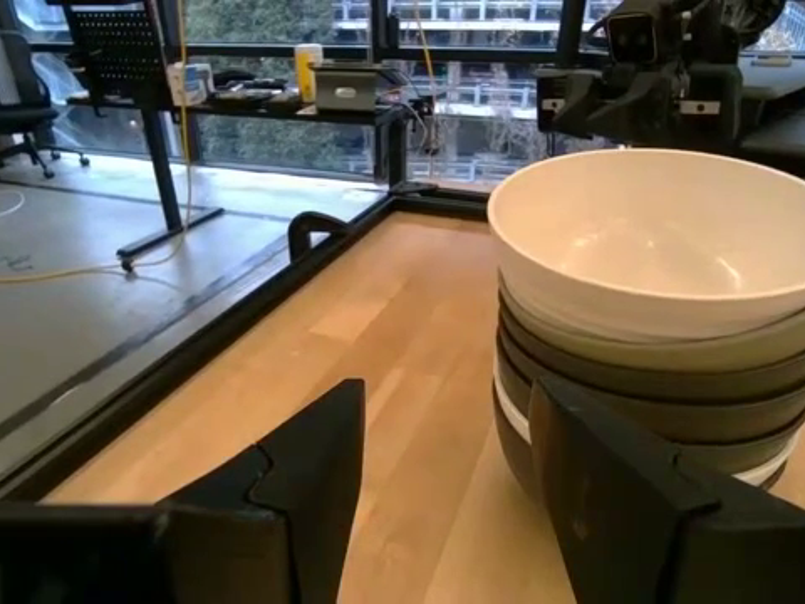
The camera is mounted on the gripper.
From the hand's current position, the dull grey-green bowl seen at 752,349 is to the right.
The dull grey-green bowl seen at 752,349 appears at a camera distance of two hundred two millimetres.
